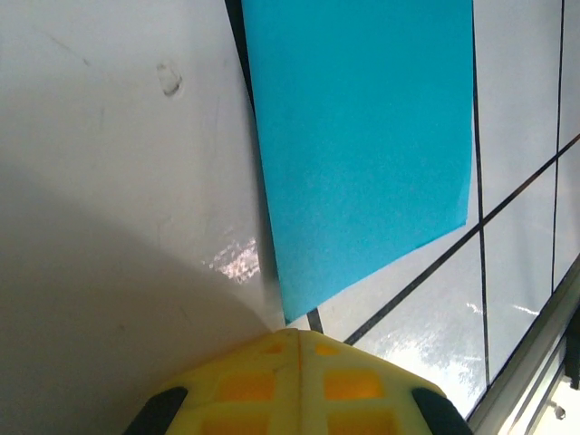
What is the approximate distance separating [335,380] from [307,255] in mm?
32

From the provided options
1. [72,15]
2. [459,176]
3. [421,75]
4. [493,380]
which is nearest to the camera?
[72,15]

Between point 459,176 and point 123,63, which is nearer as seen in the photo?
point 123,63

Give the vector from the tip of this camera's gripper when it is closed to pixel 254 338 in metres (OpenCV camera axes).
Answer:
(-0.010, -0.005, -0.007)

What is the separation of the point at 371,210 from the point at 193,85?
6.3cm

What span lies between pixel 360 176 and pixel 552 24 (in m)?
0.159

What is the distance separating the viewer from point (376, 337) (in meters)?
0.120

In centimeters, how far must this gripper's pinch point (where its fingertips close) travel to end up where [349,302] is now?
2.4

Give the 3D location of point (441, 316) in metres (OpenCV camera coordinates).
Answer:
(0.063, 0.040, 0.147)

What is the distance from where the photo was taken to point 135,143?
6.4 centimetres

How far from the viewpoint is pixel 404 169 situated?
4.55 inches

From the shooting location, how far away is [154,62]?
64 mm

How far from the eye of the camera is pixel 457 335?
0.159 m

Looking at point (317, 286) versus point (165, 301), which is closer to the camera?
point (165, 301)

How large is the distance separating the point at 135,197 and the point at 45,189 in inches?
0.54

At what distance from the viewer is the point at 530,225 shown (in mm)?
199

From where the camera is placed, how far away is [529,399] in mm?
245

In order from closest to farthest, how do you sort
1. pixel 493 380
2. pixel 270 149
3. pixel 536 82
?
1. pixel 270 149
2. pixel 536 82
3. pixel 493 380

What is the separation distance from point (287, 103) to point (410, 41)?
2.07 inches

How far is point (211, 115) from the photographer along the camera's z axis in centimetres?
7.2

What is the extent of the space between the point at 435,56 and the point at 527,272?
0.155m

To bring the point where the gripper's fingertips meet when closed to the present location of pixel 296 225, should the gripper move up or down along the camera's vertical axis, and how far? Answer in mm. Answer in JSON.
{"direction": "up", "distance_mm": 33}

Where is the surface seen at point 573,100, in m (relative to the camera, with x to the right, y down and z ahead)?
(0.172, -0.072, 0.215)

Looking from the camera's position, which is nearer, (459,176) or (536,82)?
(459,176)

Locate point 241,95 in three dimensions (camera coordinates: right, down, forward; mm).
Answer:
(-10, -26, 75)

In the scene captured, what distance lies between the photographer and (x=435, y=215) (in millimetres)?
132

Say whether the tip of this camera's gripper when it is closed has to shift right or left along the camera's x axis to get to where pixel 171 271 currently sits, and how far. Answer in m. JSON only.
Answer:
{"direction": "left", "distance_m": 0.025}
